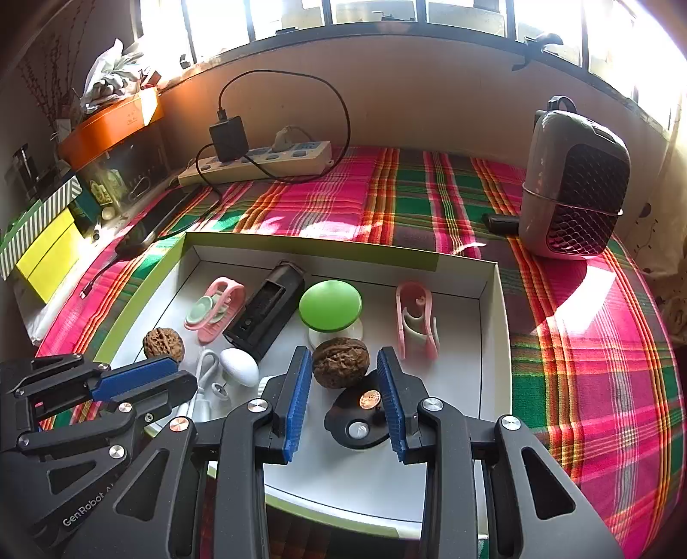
Distance from the point at 175,402 to the point at 202,197 in millimeters?
316 mm
How much is the distance from the point at 283,260 to the point at 551,363 in millimeters?
196 mm
What's the camera's distance to the point at 283,260 in millimeters?
177 mm
Do you think the point at 175,402 or the point at 202,197 is closer to the camera?
The point at 175,402
Which is closer to the camera if you compare the point at 296,328 and the point at 325,95?
The point at 296,328
How much distance separates the camera from the point at 551,363 in millimeters?
127 mm
